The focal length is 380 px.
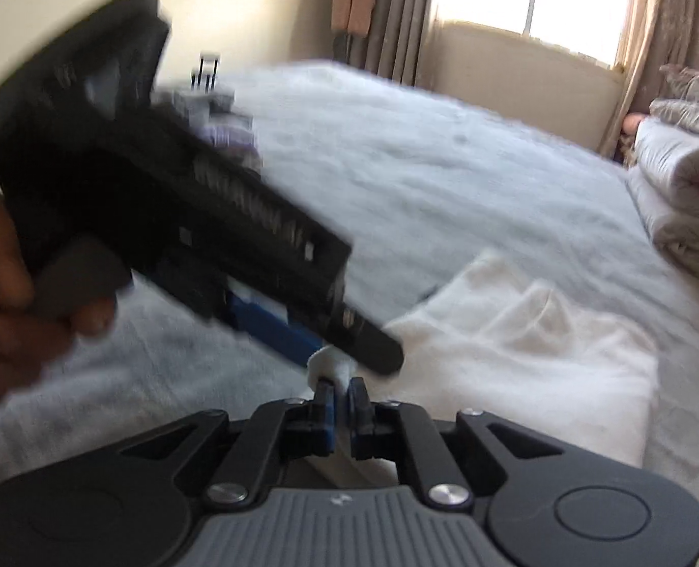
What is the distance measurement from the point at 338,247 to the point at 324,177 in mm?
393

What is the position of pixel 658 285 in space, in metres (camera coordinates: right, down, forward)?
(0.425, 0.000, 0.393)

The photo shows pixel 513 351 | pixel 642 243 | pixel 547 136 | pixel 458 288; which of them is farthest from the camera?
pixel 547 136

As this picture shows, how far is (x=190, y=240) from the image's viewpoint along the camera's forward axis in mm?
100

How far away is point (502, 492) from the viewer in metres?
0.05

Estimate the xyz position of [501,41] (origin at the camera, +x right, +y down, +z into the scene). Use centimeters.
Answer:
(97.8, -154.5, 191.9)

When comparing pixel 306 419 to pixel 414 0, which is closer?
pixel 306 419

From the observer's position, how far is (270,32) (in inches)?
77.40

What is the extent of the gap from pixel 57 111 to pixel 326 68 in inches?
69.95

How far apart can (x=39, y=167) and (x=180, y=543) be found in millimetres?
114

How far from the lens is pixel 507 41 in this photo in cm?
190.0

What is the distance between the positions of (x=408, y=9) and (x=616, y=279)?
2433 millimetres

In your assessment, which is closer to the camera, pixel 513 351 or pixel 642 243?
pixel 513 351

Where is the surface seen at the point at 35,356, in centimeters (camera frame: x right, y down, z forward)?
(-11.0, 2.5, 9.7)

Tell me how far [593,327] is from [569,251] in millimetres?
202

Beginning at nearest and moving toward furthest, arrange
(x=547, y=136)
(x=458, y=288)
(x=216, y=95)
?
(x=458, y=288)
(x=216, y=95)
(x=547, y=136)

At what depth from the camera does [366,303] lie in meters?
0.28

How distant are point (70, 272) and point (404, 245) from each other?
11.63 inches

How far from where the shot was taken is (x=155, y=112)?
0.275 ft

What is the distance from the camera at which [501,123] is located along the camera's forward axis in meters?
1.18

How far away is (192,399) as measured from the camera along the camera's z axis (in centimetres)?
18.7

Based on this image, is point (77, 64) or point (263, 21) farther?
point (263, 21)

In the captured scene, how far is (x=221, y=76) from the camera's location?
122.8cm
